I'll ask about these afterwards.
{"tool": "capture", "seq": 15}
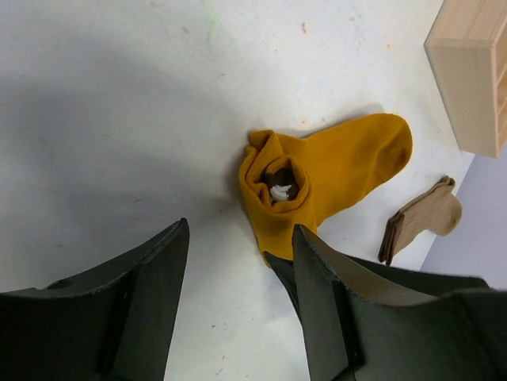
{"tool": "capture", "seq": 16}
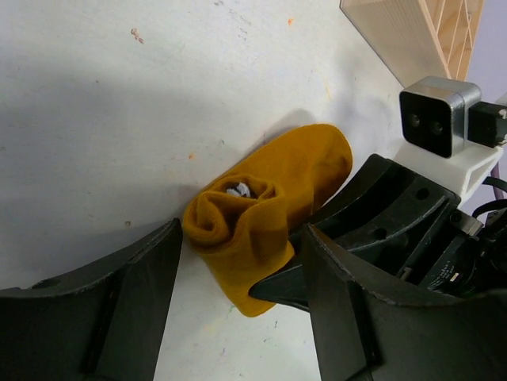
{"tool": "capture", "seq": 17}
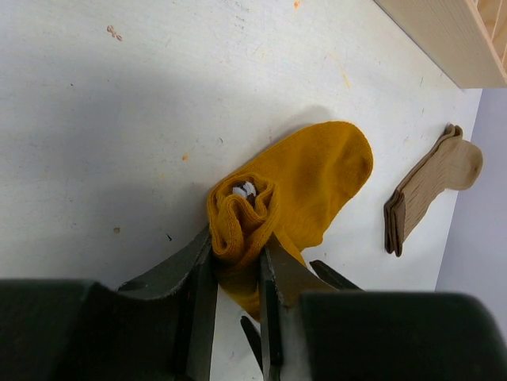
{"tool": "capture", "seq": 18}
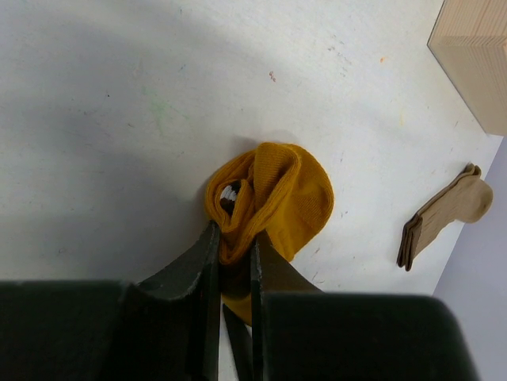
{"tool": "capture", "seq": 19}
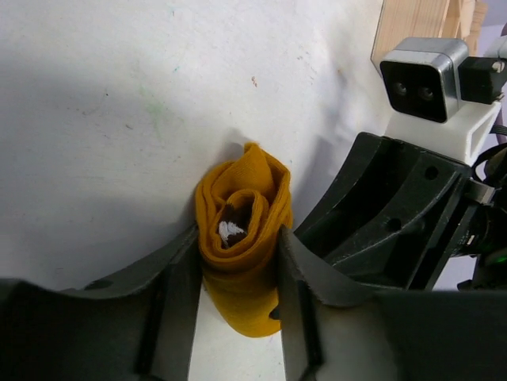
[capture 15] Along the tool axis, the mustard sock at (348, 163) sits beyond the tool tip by ninety-six millimetres.
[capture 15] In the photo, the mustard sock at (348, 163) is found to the right of the gripper.
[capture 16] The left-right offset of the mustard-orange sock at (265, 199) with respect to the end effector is twelve millimetres to the right.
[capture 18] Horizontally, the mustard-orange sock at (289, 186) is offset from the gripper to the right.
